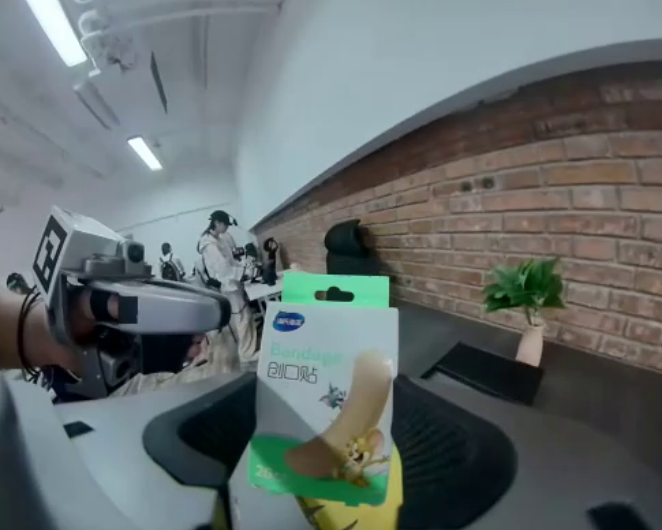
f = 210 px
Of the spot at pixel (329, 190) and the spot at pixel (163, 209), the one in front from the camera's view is the spot at pixel (329, 190).
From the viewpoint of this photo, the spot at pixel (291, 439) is 7.4cm away.
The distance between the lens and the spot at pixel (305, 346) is 9.3cm.
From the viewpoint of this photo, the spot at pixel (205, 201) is 407.2cm away.
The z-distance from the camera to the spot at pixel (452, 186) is 60.9cm.
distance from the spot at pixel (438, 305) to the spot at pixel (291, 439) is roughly 84.0cm
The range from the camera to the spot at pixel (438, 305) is 77.4cm.
